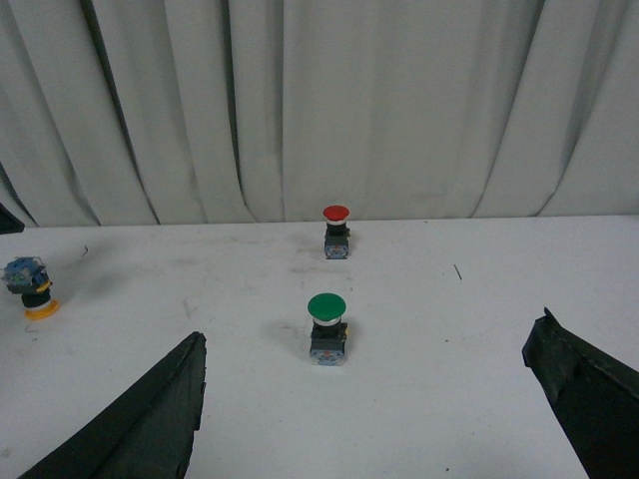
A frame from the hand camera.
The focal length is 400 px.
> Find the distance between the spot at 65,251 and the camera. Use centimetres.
64.4
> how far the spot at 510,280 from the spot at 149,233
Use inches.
22.9
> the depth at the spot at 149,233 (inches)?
27.1
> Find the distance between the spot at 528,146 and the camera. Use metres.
0.605
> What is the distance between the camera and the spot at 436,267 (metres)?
0.576
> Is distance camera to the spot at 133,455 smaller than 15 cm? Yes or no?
Yes.
